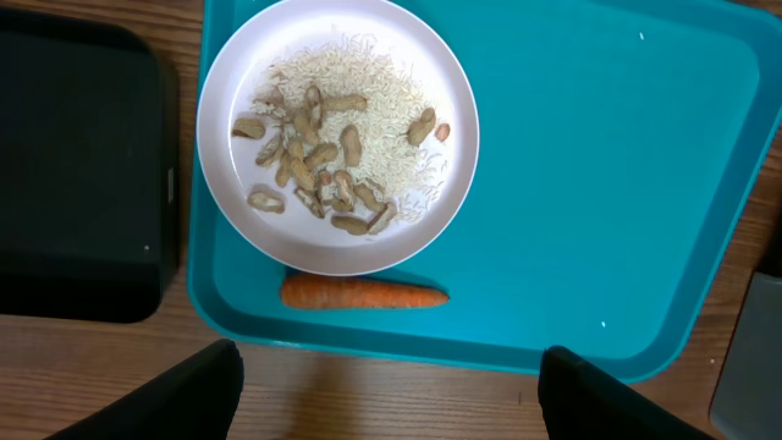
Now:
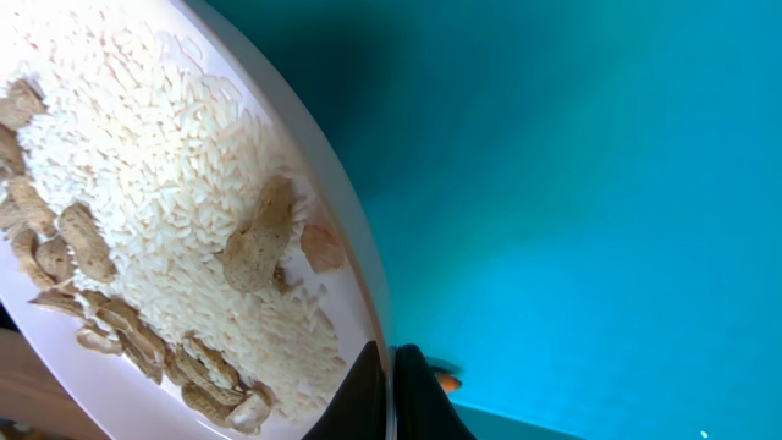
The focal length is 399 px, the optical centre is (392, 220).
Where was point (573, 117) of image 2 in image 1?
[499, 108]
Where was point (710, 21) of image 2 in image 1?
[559, 58]
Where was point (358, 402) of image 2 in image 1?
on the gripper
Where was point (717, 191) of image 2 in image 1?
[576, 151]
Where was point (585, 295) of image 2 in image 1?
[516, 229]
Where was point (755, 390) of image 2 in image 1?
[616, 285]
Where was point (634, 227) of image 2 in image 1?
[538, 177]
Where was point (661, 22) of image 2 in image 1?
[537, 57]
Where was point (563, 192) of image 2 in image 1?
[497, 156]
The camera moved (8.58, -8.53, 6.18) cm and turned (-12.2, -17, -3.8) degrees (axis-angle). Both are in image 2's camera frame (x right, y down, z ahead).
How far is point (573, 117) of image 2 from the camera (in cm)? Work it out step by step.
Same point in image 1: (499, 108)
Lens distortion: small
With the camera's turn undone = (499, 108) rotated by (12.2, 17, 3.8) degrees = (673, -3)
Parallax in y = -3 − 117 = -120 px
Pixels from centre = -3 − 220 = -223 px
Depth = (focal length × move down − pixels from centre × move ahead) / parallax = (399 × (-8.53) − (-223) × 6.18) / (-120) = (-3403.47 − (-1378.14)) / (-120) = -2025.33 / (-120) = 16.9 cm
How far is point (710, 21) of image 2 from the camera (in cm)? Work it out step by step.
Same point in image 1: (559, 58)
Lens distortion: small
With the camera's turn undone = (559, 58) rotated by (12.2, 17, 3.8) degrees = (782, -84)
Parallax in y = -84 − 21 = -105 px
Pixels from centre = -84 − 220 = -304 px
Depth = (focal length × move down − pixels from centre × move ahead) / parallax = (399 × (-8.53) − (-304) × 6.18) / (-105) = (-3403.47 − (-1878.72)) / (-105) = -1524.75 / (-105) = 14.5 cm
